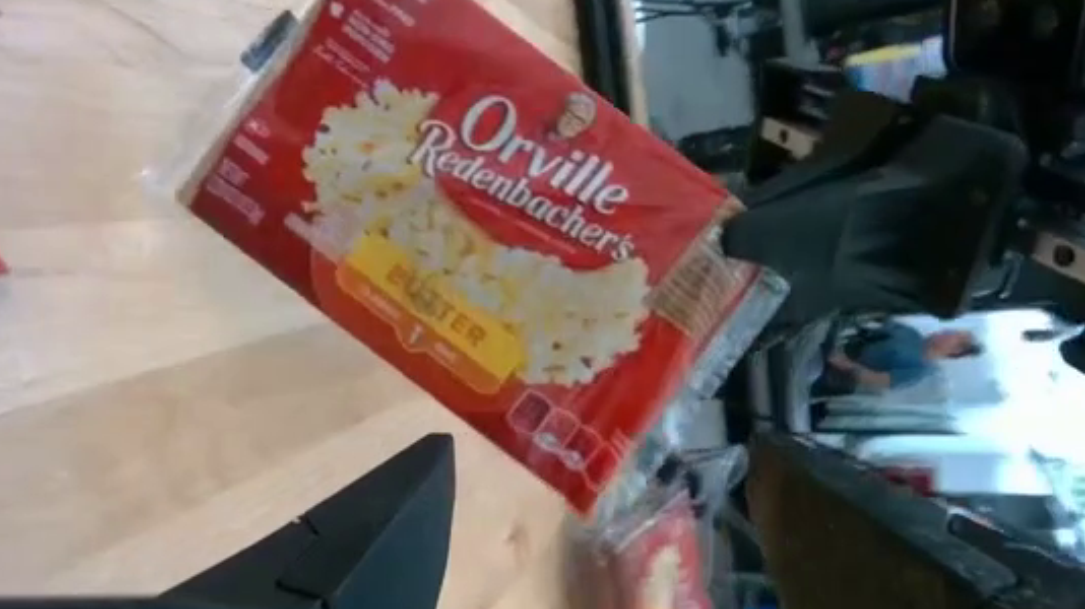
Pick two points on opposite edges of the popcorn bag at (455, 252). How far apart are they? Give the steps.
True size ≈ 9.3 cm
Opposite edges: (378, 353), (583, 87)
Size in the image = √((583 − 378)² + (353 − 87)²) = 336 px
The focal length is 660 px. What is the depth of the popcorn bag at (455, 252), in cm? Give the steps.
Distance from the camera = focal length × true size / size in the image = 660 × 9.3 / 336 = 18.3 cm
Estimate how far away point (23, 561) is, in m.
0.172
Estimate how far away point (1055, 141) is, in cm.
19.3
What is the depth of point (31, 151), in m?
0.177
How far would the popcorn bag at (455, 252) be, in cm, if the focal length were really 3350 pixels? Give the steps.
Distance from the camera = focal length × true size / size in the image = 3350 × 9.3 / 336 = 92.7 cm
